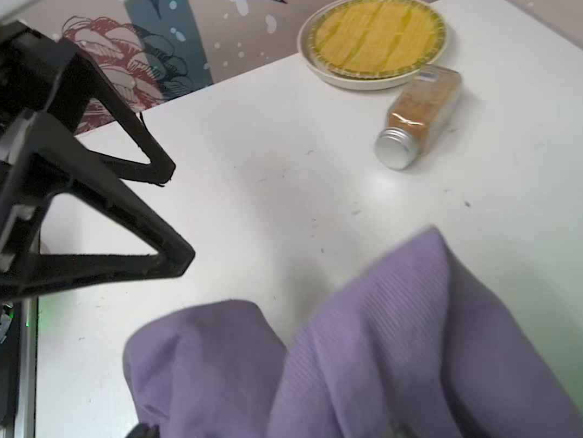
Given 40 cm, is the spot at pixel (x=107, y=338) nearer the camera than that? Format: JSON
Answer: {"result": true}
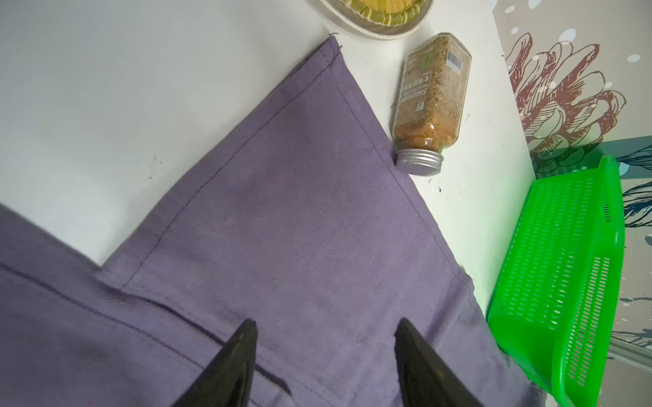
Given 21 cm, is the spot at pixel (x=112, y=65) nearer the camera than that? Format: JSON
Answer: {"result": true}
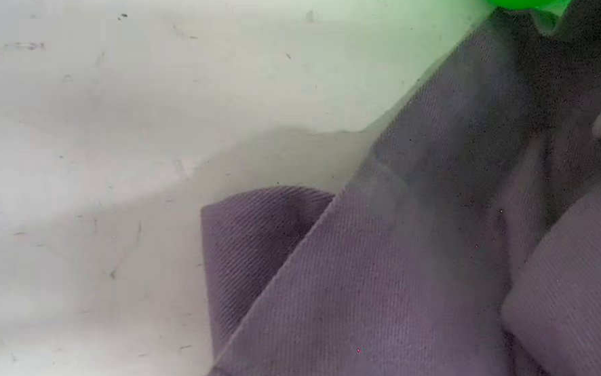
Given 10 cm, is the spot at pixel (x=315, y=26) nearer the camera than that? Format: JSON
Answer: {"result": false}
